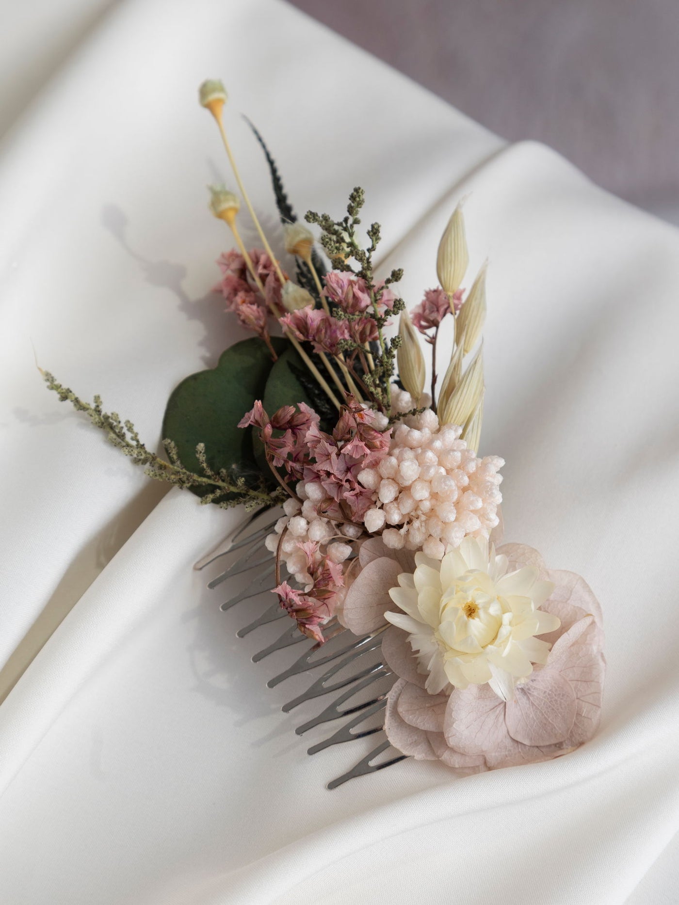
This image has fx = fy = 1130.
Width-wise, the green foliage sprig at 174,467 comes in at 0.8cm.
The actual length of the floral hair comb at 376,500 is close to 14.4cm.
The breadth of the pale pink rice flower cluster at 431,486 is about 3.2cm.
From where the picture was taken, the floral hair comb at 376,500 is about 21.4cm away.
